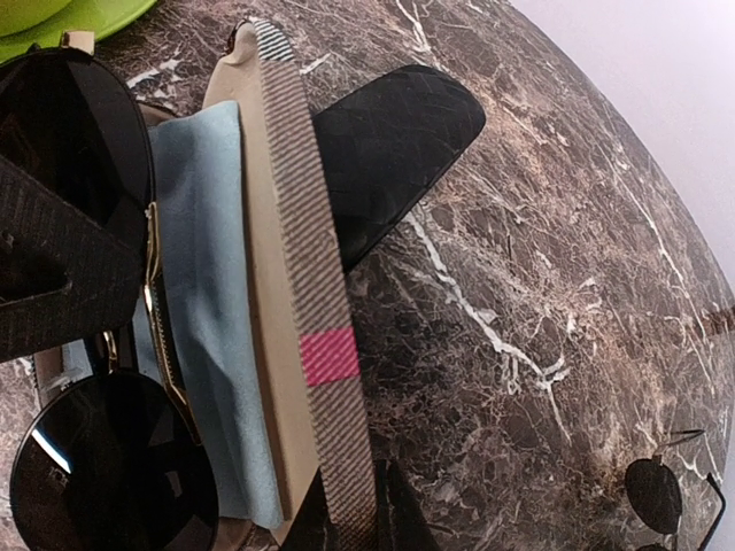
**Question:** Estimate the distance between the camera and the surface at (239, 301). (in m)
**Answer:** 0.112

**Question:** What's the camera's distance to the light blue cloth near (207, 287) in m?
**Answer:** 0.117

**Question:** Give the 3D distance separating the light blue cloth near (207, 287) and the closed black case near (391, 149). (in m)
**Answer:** 0.097

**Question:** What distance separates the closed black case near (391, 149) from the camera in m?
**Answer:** 0.164

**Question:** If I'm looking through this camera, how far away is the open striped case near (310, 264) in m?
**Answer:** 0.071

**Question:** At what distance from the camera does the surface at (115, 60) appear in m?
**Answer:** 0.166

